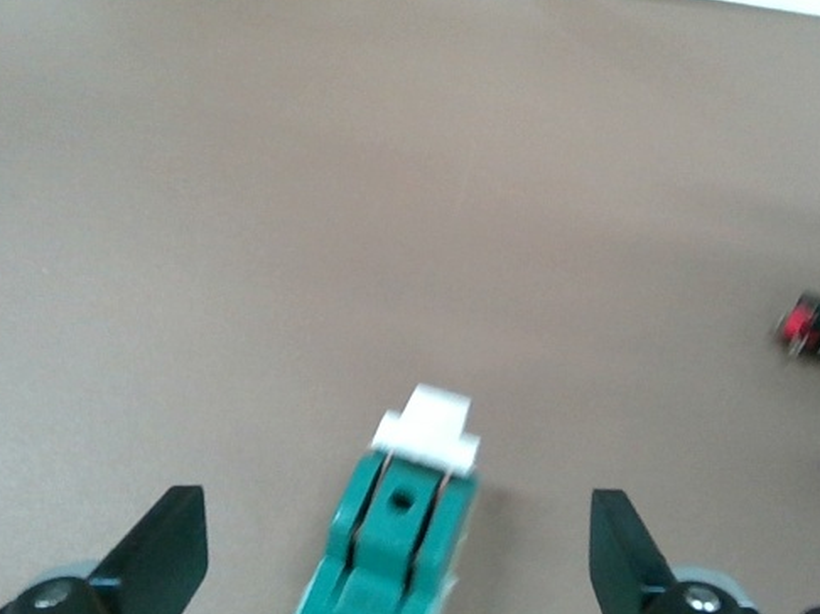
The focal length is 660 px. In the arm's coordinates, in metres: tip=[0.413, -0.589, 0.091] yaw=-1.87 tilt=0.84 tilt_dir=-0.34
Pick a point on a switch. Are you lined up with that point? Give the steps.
Switch: pixel (392, 542)
Where the gripper would land, going straight down: (400, 610)
Offset right in the picture ≈ -0.003 m
Offset up in the picture ≈ 0.017 m
Picture right, in the arm's axes = (cos(yaw), sin(yaw)) = (cos(-1.87), sin(-1.87)) = (-0.295, -0.956)
Picture up, in the arm's axes = (-sin(yaw), cos(yaw)) = (0.956, -0.295)
Move = offset right · picture right + offset up · picture up = -0.003 · (-0.295, -0.956) + 0.017 · (0.956, -0.295) = (0.017, -0.002) m
Goal = tip + move = (0.413, -0.589) + (0.017, -0.002) = (0.430, -0.591) m
Distance to move = √(0.017² + (-0.002)²) = 0.017 m
Lined up (within 0.02 m)? 0.017 < 0.02, so yes
